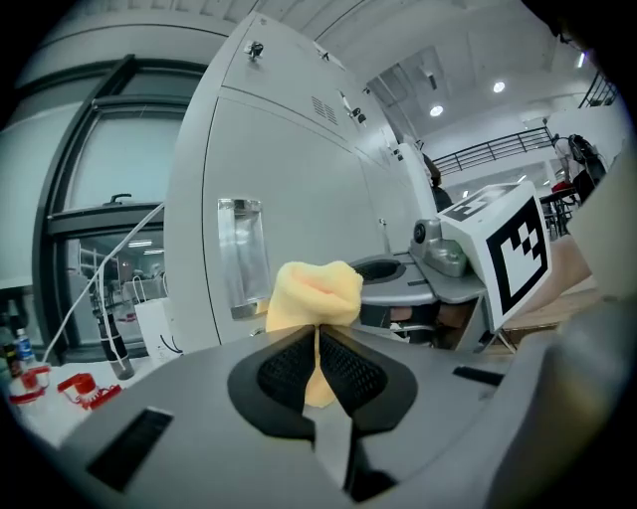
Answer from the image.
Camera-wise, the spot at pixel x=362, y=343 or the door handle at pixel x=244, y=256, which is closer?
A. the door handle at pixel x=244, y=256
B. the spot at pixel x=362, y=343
B. the spot at pixel x=362, y=343
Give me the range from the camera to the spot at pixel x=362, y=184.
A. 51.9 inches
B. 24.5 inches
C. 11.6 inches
C. 11.6 inches
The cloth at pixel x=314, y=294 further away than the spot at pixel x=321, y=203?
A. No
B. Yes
A. No
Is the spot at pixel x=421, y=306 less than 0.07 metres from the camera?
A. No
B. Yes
A. No
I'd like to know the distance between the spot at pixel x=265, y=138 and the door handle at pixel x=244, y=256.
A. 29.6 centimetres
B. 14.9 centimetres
B. 14.9 centimetres
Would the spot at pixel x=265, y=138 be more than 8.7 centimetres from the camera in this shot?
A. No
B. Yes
B. Yes
